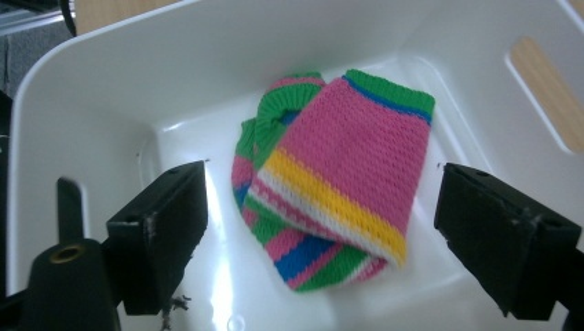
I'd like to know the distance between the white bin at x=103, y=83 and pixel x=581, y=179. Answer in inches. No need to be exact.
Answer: About 11 in, straight-line.
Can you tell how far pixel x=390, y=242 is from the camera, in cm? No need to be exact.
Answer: 17 cm.
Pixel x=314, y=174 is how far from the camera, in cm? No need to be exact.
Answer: I'd estimate 18 cm.
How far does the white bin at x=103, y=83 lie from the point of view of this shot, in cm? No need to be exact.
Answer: The white bin at x=103, y=83 sits about 19 cm away.
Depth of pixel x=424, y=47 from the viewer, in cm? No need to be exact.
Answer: Close to 24 cm.
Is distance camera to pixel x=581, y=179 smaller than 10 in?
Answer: yes
